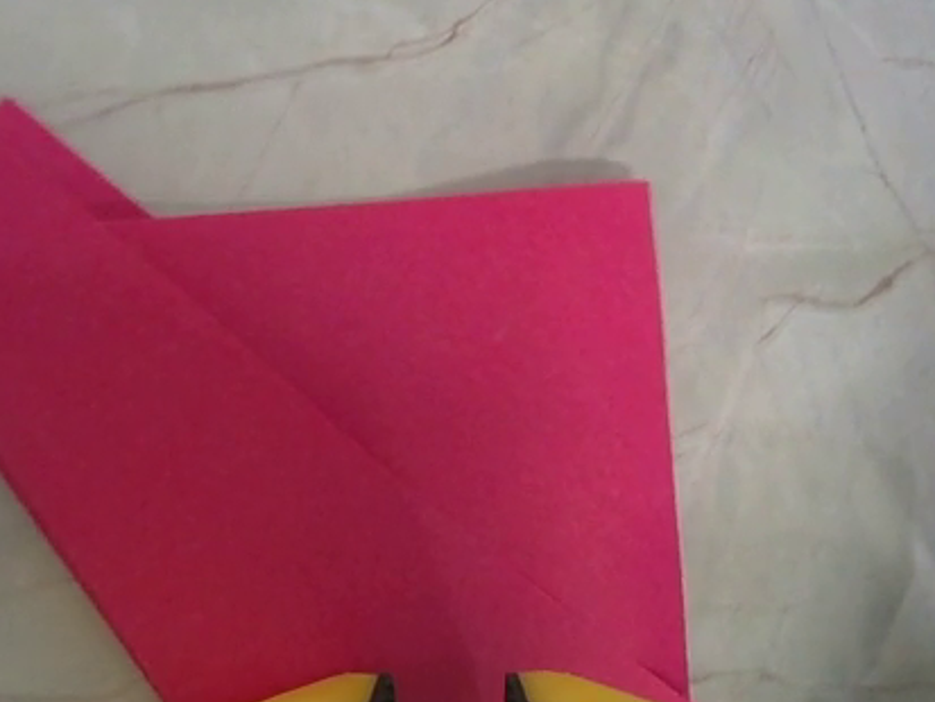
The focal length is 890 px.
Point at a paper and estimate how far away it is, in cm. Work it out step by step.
Location: (320, 444)
Opposite edges: (107, 616), (648, 229)
Size in the image = √((648 − 107)² + (616 − 229)²) = 665 px
Actual size ≈ 7.1 cm
Distance from the camera = focal length × actual size / size in the image = 890 × 7.1 / 665 = 9.5 cm
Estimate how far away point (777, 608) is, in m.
0.12
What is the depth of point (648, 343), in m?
0.10
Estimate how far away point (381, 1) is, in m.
0.09
